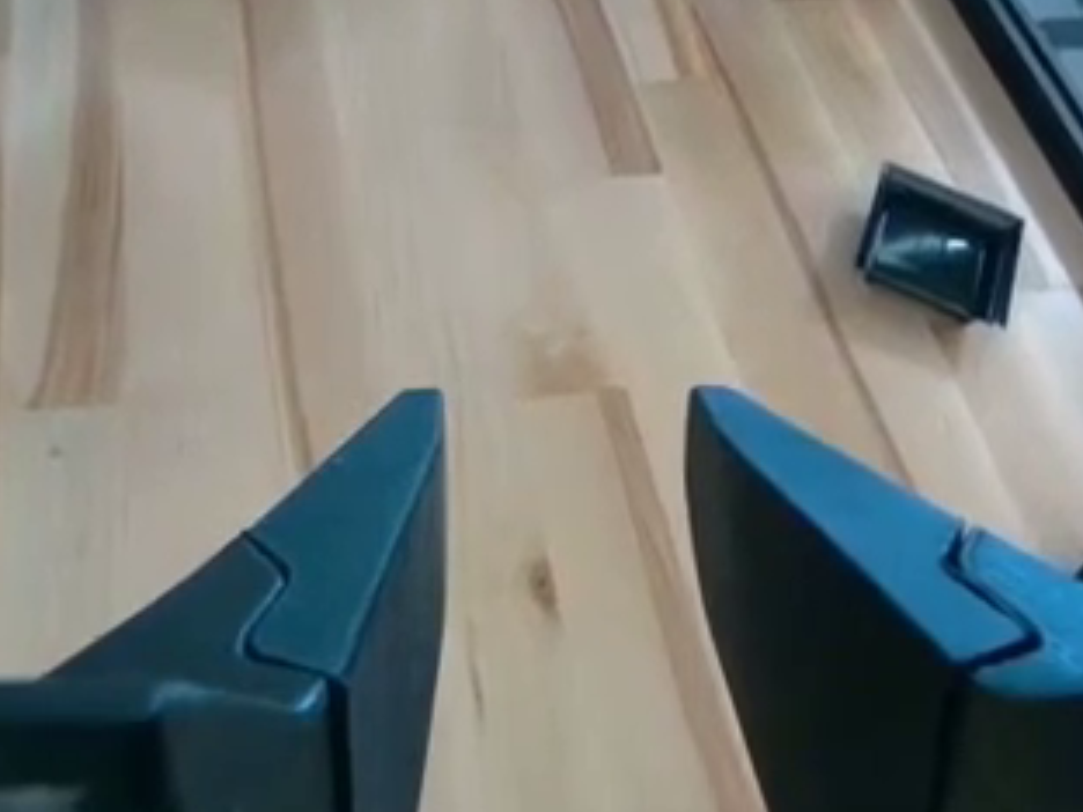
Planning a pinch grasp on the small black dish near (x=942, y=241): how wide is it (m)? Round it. Roughly 0.06 m
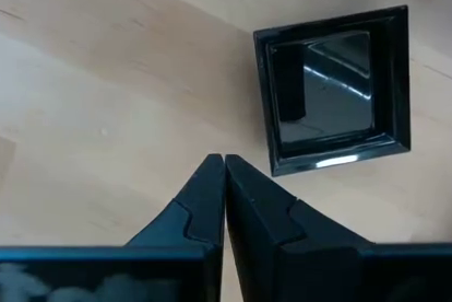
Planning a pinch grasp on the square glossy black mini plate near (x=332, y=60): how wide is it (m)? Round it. Roughly 0.06 m
